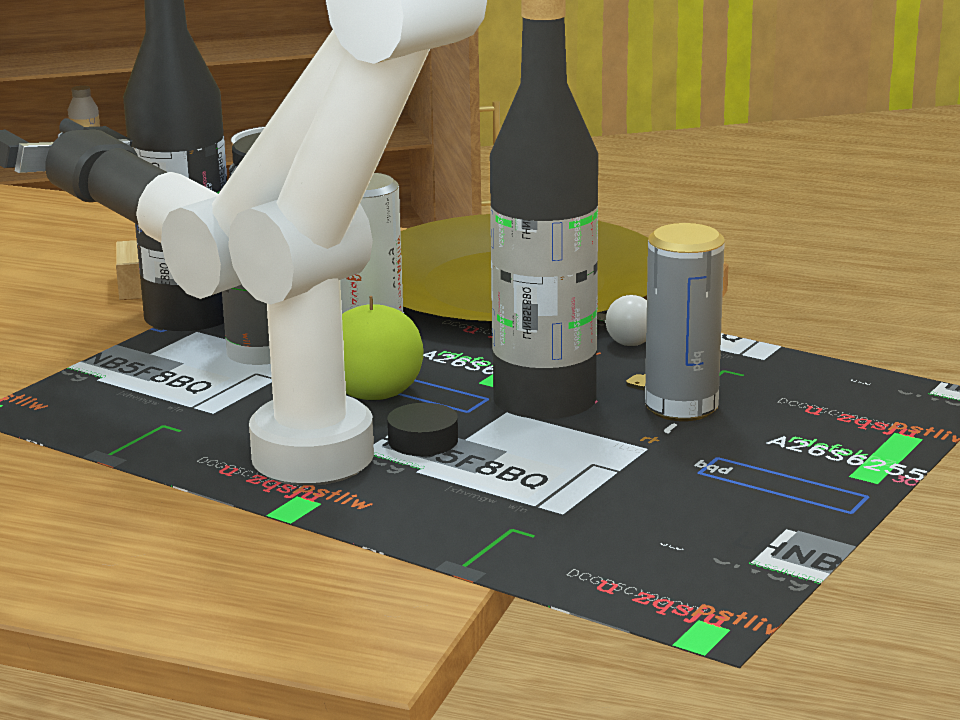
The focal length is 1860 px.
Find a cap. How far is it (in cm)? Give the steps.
Location: (422, 429)
Edges: (388, 429), (457, 429)
Size in pixels = 457 - 388 = 69 px
Actual size ≈ 4.8 cm
Depth = focal length · actual size / size in pixels = 1860 · 4.8 / 69 = 129.4 cm
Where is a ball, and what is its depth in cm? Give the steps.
Location: (627, 320)
Edges: (626, 296), (626, 345)
Size in pixels = 345 - 296 = 49 px
Actual size ≈ 3.8 cm
Depth = focal length · actual size / size in pixels = 1860 · 3.8 / 49 = 144.2 cm
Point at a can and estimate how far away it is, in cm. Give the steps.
Location: (684, 321)
Edges: (680, 420), (687, 223)
Size in pixels = √((687 - 680)² + (420 - 223)²) = 197 px
Actual size ≈ 14.0 cm
Depth = focal length · actual size / size in pixels = 1860 · 14.0 / 197 = 132.2 cm
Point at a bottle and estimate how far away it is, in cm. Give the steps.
Location: (544, 234)
Edges: (490, 209), (597, 209)
Size in pixels = 597 - 490 = 107 px
Actual size ≈ 7.5 cm
Depth = focal length · actual size / size in pixels = 1860 · 7.5 / 107 = 130.4 cm
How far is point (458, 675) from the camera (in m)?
1.079
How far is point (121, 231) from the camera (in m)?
1.741
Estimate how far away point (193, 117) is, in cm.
144.3
